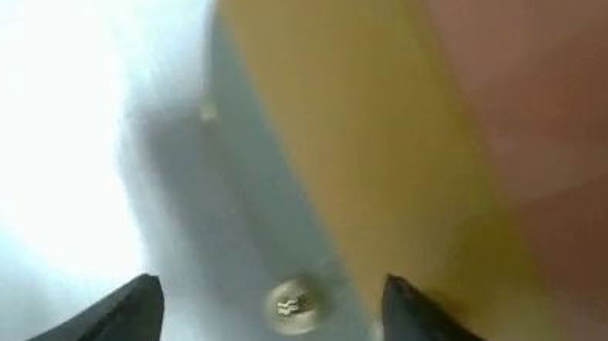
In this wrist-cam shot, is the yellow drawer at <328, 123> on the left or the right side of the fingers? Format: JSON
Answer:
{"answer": "right"}
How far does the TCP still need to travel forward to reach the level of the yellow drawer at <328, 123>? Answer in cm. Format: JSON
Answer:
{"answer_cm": 3.5}
